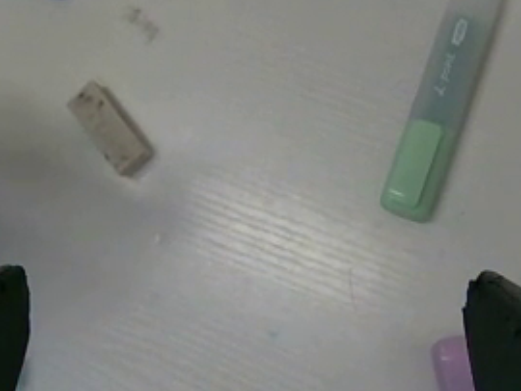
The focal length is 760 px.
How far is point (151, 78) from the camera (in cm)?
41.7
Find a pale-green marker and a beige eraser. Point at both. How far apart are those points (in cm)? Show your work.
Pale-green marker: at (464, 35), depth ≈ 35.9 cm
Beige eraser: at (95, 108), depth ≈ 41.3 cm
Gap across the image ≈ 19.0 cm
Depth gap = 41.3 − 35.9 = 5.4 cm
Distance = √(gap across the image² + depth gap²) = √(19.0² + 5.4²) = 19.8 cm
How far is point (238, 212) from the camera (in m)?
0.389
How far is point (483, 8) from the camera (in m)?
0.362
